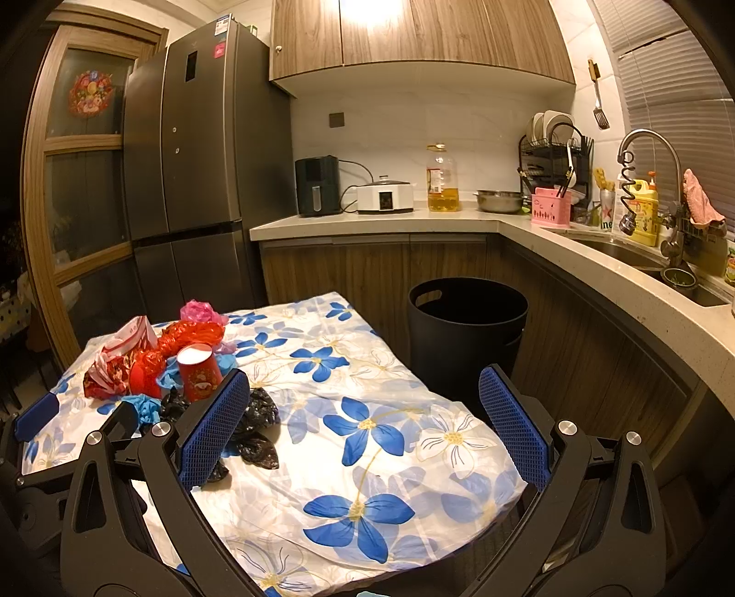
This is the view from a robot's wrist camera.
(1) Find the depth of point (404, 351).
Solution: 118.3 centimeters from the camera.
(2) Let me know the depth of point (189, 306).
Solution: Looks like 49.8 centimeters.
(3) What's the z-distance of point (327, 202) from the camera?
Solution: Approximately 129.7 centimeters.
(4) For this image, determine the depth of point (274, 168).
Solution: Around 124.0 centimeters.
(5) Compute the norm of the vector from point (189, 306) to point (274, 168).
Solution: 98.4 centimeters or so.
(6) Which one's further back, point (227, 225) or point (273, 199)?
Solution: It's point (273, 199).
